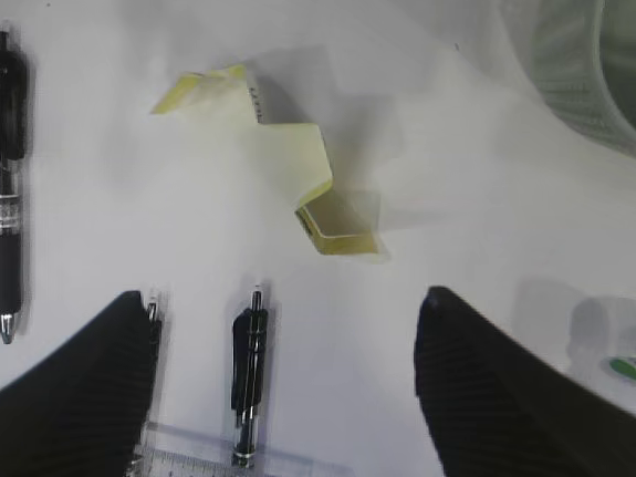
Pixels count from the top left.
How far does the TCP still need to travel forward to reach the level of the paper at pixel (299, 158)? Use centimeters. 12.9
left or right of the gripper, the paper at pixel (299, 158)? right
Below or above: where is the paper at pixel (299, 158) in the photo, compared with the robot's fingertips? above
